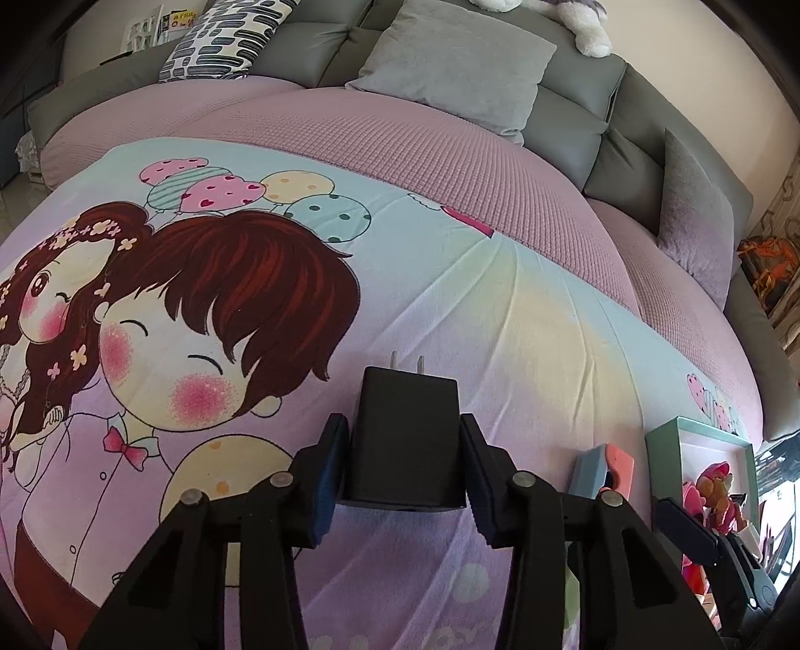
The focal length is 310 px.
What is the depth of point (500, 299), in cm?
18.9
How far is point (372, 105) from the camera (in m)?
0.412
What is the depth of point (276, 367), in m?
0.123
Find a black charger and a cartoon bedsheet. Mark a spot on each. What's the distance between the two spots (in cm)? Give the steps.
Black charger: at (404, 463), depth ≈ 9.6 cm
Cartoon bedsheet: at (198, 299), depth ≈ 12.6 cm
Difference in the image plane ≈ 11.7 cm
Depth difference = 12.6 - 9.6 = 3.0 cm
Straight-line distance = √(difference in the image plane² + depth difference²) = √(11.7² + 3.0²) = 12.1 cm
